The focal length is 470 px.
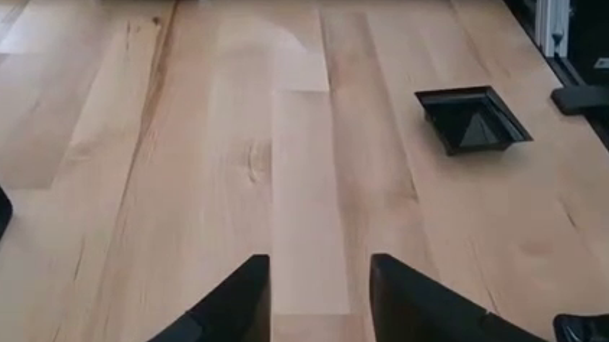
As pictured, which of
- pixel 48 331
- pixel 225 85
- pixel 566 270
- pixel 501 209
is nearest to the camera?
pixel 48 331

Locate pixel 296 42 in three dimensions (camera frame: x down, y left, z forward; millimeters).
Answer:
(-113, 8, 420)

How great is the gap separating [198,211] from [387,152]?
0.446 feet

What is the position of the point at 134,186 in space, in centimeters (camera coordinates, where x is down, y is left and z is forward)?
(1.0, 10.7, 28.9)

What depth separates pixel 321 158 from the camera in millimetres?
319

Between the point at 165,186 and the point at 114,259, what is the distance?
2.28 inches

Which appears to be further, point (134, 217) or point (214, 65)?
point (214, 65)

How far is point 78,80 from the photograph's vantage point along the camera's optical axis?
36.2cm

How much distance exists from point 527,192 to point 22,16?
1.474 feet

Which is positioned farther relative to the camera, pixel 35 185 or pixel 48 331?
pixel 35 185

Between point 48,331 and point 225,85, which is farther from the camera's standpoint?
point 225,85

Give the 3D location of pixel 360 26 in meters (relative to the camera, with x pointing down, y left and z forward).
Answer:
(-0.134, -0.051, 0.448)

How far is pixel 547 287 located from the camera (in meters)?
0.260

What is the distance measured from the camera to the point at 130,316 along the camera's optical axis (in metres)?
0.229

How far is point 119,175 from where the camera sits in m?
0.295

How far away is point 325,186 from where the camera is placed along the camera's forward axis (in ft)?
0.988

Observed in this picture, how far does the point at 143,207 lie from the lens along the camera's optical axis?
27.9cm

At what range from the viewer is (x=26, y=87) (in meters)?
0.352

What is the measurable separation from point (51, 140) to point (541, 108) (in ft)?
1.201

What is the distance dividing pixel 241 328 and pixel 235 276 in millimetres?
23

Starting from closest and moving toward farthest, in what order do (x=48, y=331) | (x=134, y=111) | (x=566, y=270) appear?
(x=48, y=331)
(x=566, y=270)
(x=134, y=111)

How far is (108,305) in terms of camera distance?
0.763 ft

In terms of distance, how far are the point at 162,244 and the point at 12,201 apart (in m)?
0.102
